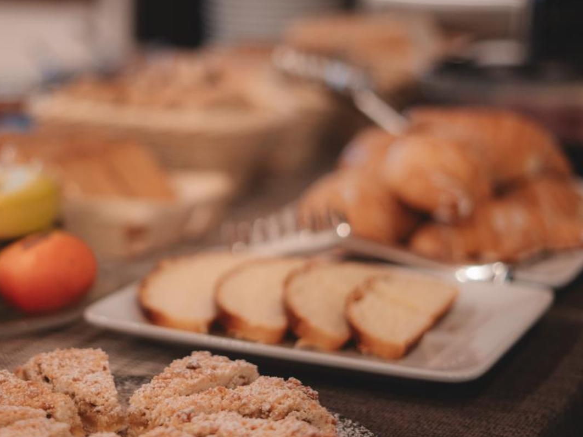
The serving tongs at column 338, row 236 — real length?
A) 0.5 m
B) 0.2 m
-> B
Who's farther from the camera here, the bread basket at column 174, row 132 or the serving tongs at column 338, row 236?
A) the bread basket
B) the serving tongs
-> A
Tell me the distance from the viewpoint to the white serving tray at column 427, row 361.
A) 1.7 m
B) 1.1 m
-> B
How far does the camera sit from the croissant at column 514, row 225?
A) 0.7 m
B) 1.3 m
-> B
